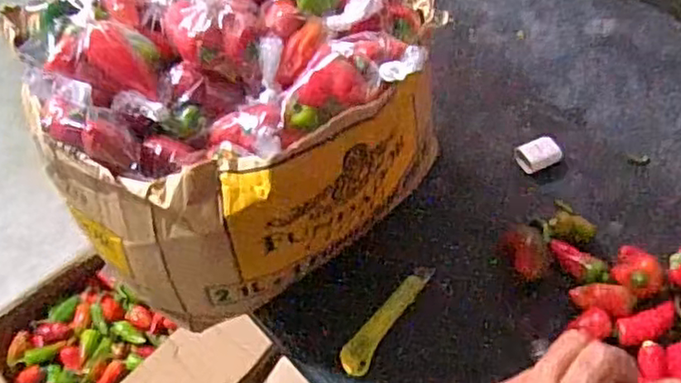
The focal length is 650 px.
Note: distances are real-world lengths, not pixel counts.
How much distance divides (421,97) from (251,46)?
0.20 meters

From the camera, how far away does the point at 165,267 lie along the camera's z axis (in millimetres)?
627

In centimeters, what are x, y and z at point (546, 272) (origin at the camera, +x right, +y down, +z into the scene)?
(22.6, 8.9, 71.6)

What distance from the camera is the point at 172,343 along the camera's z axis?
120.1 cm

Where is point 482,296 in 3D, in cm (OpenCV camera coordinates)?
(15.6, 11.5, 71.6)

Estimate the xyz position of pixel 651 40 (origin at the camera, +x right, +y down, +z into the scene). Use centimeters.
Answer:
(44.7, -21.8, 94.1)

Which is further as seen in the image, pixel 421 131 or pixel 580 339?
pixel 421 131

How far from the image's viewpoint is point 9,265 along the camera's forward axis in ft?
5.36

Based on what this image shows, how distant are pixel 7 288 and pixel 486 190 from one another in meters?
1.32

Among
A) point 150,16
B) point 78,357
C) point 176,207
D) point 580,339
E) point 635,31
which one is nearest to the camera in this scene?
point 580,339

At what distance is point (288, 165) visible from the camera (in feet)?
1.76

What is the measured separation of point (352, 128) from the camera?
1.809ft

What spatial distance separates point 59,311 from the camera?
1311 millimetres

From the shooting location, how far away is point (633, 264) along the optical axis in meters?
0.70

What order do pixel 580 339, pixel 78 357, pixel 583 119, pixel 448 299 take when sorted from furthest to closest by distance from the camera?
pixel 78 357 > pixel 583 119 > pixel 448 299 > pixel 580 339

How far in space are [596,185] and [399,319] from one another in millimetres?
305

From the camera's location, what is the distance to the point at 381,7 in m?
0.62

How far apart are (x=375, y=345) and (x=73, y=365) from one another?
2.645ft

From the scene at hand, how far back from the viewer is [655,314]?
675mm

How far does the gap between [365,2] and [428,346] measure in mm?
359

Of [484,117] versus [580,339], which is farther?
[484,117]

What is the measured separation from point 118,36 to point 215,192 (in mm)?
177

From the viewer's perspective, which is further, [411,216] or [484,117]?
[484,117]
